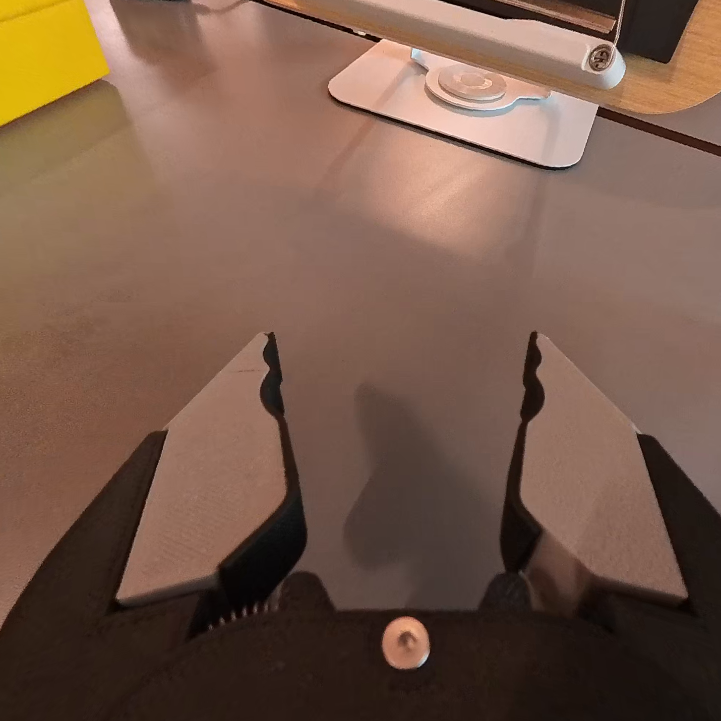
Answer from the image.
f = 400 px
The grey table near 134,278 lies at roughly 24 cm from the camera.
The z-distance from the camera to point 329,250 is 25 cm.
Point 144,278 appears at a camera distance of 24 cm.
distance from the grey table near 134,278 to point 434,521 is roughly 20 cm
